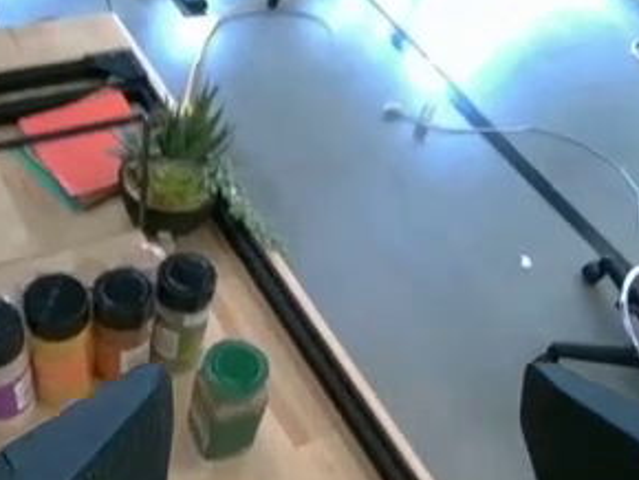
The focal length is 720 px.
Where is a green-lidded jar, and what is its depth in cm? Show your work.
Pixel: (230, 388)
Opposite edges: (193, 397), (265, 402)
Apparent size = √((265 − 193)² + (402 − 397)²) = 72 px
Real size ≈ 5.2 cm
Depth = focal length × real size ÷ apparent size = 720 × 5.2 ÷ 72 = 52.0 cm
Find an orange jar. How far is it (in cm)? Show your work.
Pixel: (53, 298)
Opposite edges: (30, 340), (90, 339)
Apparent size = √((90 − 30)² + (340 − 339)²) = 60 px
Real size ≈ 4.0 cm
Depth = focal length × real size ÷ apparent size = 720 × 4.0 ÷ 60 = 48.0 cm
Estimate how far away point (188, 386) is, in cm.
59.2
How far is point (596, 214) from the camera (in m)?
2.183
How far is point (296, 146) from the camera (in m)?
2.137
